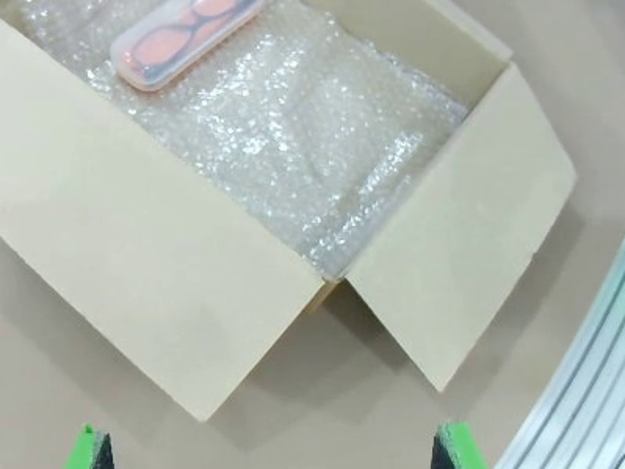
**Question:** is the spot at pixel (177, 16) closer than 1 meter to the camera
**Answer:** yep

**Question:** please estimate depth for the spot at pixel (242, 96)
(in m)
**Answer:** 0.494

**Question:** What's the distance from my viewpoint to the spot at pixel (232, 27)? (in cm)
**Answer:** 50.4

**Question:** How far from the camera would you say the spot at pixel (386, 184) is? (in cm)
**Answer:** 49.2

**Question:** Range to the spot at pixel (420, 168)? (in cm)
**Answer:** 50.5

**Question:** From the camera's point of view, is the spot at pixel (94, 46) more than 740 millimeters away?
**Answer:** nope

